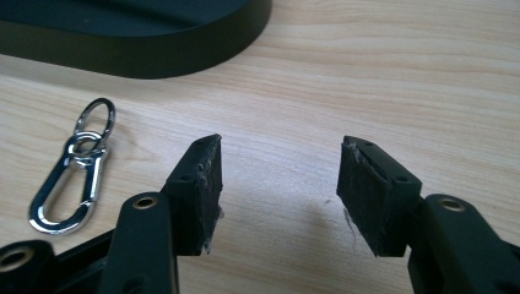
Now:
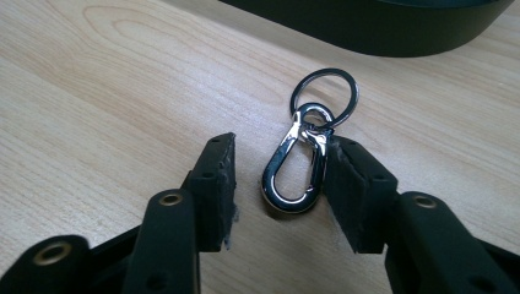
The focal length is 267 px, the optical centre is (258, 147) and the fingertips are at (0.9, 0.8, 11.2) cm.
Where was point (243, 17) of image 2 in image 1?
[40, 68]
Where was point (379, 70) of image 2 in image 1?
[161, 90]
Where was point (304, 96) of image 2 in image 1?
[88, 126]
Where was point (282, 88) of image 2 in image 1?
[69, 124]
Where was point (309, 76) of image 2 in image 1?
[86, 109]
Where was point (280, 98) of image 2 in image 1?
[65, 134]
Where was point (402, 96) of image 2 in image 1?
[178, 108]
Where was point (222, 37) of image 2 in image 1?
[16, 90]
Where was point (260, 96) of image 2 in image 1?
[47, 135]
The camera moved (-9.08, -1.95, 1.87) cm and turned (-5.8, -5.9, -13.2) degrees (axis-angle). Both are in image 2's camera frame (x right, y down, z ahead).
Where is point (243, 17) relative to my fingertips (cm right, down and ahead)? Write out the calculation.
In image 1: (40, 68)
Lens distortion: small
Corrected for the turn = (40, 68) rotated by (5.8, 5.9, 13.2) degrees = (99, 1)
Disparity in x = 99 - 243 = -144 px
Pixels from centre = 99 - 258 = -159 px
Depth = (focal length × move right - pixels from centre × move ahead) / disparity = (267 × (-9.08) - (-159) × 1.87) / (-144) = (-2424.36 - (-297.33)) / (-144) = -2127.03 / (-144) = 14.8 cm
Right of the camera = (x - centre x) × depth / focal length = (243 - 258) × 14.8 / 267 = -0.8 cm
Down from the camera = (y - centre y) × depth / focal length = (17 - 147) × 14.8 / 267 = -7.2 cm
From the fingertips = (right, down, depth) - fingertips = (-0.8, -7.2, 14.8) - (0.9, 0.8, 11.2) = (-1.7, -8.0, 3.6) cm
Would the fingertips close on that exact spot? no
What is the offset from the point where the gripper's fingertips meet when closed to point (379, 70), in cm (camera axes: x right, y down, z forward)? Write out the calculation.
In image 1: (161, 90)
Lens distortion: small
Corrected for the turn = (161, 90) rotated by (5.8, 5.9, 13.2) degrees = (207, 46)
Disparity in x = 207 - 379 = -172 px
Pixels from centre = 207 - 258 = -51 px
Depth = (focal length × move right - pixels from centre × move ahead) / disparity = (267 × (-9.08) - (-51) × 1.87) / (-172) = (-2424.36 - (-95.37)) / (-172) = -2328.99 / (-172) = 13.5 cm
Right of the camera = (x - centre x) × depth / focal length = (379 - 258) × 13.5 / 267 = 6.1 cm
Down from the camera = (y - centre y) × depth / focal length = (70 - 147) × 13.5 / 267 = -3.9 cm
From the fingertips = (right, down, depth) - fingertips = (6.1, -3.9, 13.5) - (0.9, 0.8, 11.2) = (5.2, -4.7, 2.3) cm
Would the fingertips close on that exact spot? no
